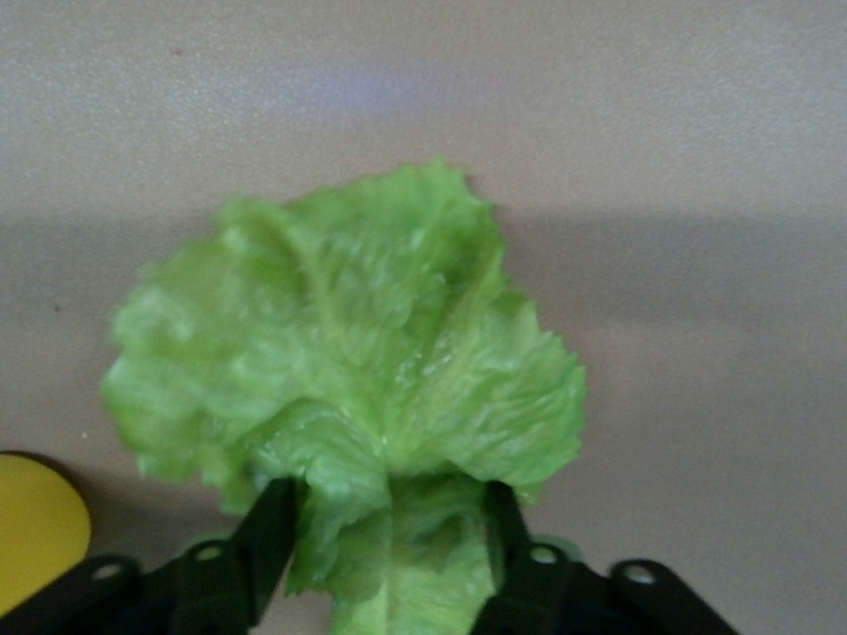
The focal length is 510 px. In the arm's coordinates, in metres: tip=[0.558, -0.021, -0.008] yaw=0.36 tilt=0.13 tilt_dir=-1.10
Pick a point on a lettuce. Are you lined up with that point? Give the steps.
Lettuce: at (346, 344)
Where the gripper would land: (393, 506)
Error right in the image ≈ -0.009 m
Error up in the image ≈ 0.061 m
Image right, in the arm's axes = (cos(yaw), sin(yaw)) = (cos(0.36), sin(0.36)) = (0.936, 0.352)
Image up, in the arm's axes = (-sin(yaw), cos(yaw)) = (-0.352, 0.936)
Move = error right × image right + error up × image up = -0.009 × (0.936, 0.352) + 0.061 × (-0.352, 0.936) = (-0.030, 0.054) m
Target = tip + move = (0.558, -0.021) + (-0.030, 0.054) = (0.528, 0.033) m
Length of the move = √((-0.030)² + 0.054²) = 0.062 m
Lined up (within 0.02 m)? 0.062 ≥ 0.02, so no
